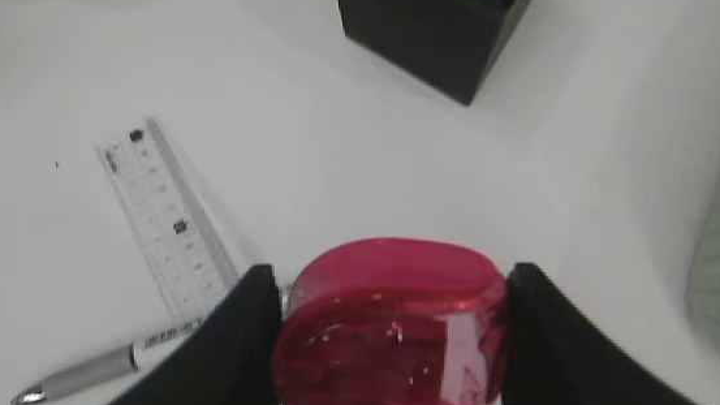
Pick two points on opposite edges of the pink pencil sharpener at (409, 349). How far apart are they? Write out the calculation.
Physical span ≈ 3.6 cm
Edge pixels: (283, 328), (504, 365)
Span in the image = √((504 − 283)² + (365 − 328)²) = 224 px
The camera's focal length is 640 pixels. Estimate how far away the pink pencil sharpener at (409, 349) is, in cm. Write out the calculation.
Distance from the camera = focal length × physical span / span in the image = 640 × 3.6 / 224 = 10.3 cm
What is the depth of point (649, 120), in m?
0.306
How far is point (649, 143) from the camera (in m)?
0.304
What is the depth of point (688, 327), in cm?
28.6
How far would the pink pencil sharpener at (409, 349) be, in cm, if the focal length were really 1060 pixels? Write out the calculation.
Distance from the camera = focal length × physical span / span in the image = 1060 × 3.6 / 224 = 17.0 cm
